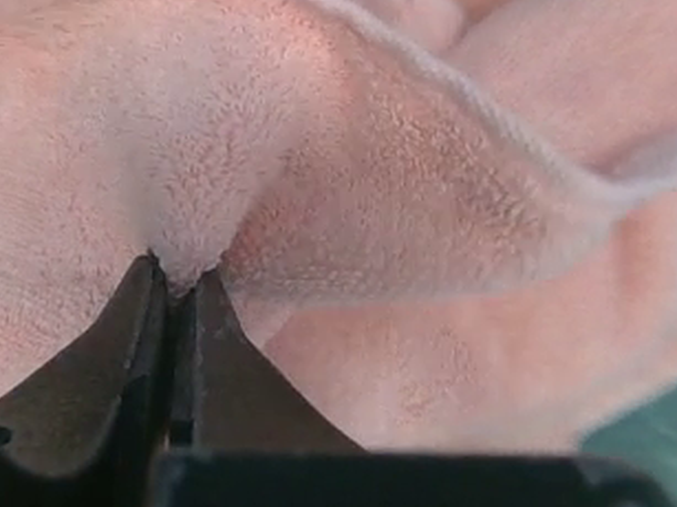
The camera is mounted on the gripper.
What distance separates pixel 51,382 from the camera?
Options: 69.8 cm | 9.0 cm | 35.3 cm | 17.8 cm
9.0 cm
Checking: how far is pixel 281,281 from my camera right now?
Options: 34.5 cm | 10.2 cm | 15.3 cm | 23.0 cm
15.3 cm
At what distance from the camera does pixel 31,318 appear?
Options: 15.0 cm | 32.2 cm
15.0 cm
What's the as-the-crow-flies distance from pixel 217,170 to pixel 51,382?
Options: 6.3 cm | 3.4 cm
6.3 cm
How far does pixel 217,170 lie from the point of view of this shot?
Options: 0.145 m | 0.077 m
0.145 m
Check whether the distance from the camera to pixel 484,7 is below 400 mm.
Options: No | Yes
Yes
